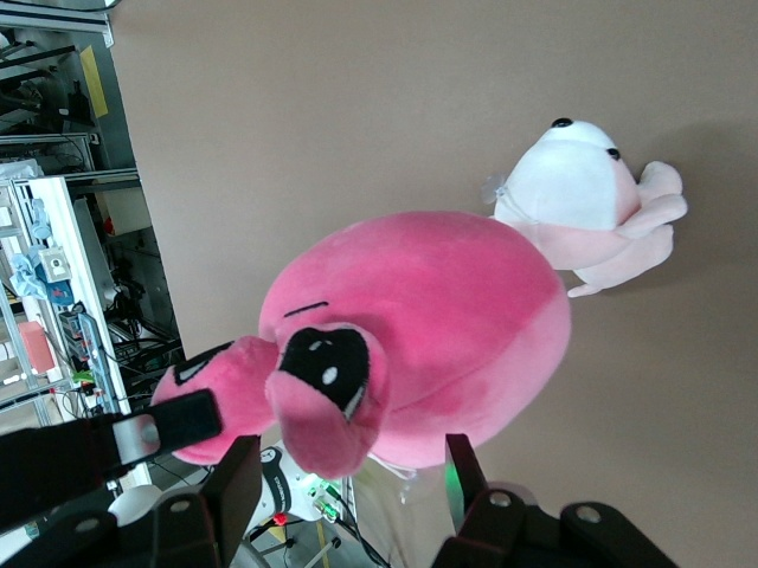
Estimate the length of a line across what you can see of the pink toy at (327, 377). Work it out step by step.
Real span ≈ 21.6 cm
Edges: (178, 452), (550, 267)
Span in the image = √((550 − 178)² + (452 − 267)²) = 415 px
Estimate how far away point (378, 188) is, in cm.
66.4
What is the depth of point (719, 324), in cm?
41.5
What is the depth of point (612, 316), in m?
0.480
